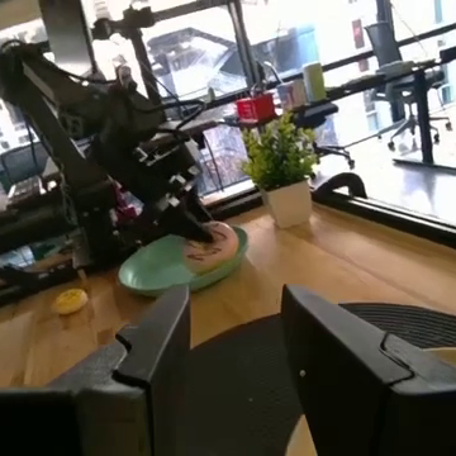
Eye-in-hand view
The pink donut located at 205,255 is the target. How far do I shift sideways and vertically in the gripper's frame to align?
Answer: Left: 0.8 centimetres / down: 16.3 centimetres.
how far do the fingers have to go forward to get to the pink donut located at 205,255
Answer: About 39.2 centimetres.
